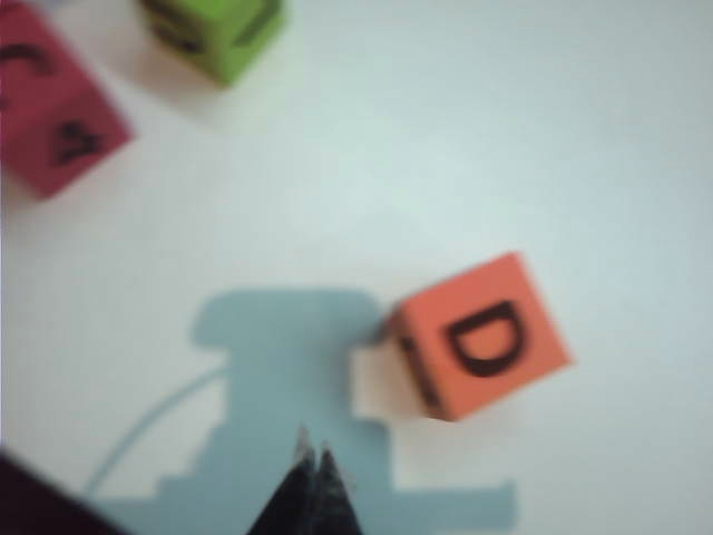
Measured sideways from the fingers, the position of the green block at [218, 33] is 5.9cm left.
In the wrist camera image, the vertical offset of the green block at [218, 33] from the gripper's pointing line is 5.1cm up.
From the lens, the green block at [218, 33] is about 22.7cm away.
